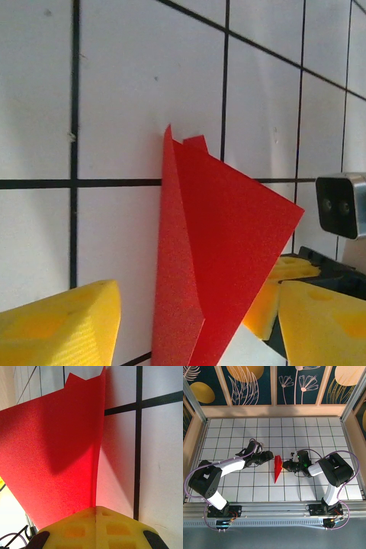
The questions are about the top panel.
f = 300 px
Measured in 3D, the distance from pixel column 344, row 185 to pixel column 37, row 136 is 180 millimetres.
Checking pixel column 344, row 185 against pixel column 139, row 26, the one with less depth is pixel column 139, row 26.
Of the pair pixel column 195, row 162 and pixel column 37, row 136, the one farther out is pixel column 195, row 162.
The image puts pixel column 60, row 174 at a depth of 136 millimetres.
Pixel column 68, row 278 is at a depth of 141 millimetres.
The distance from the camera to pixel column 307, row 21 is 265 millimetres.
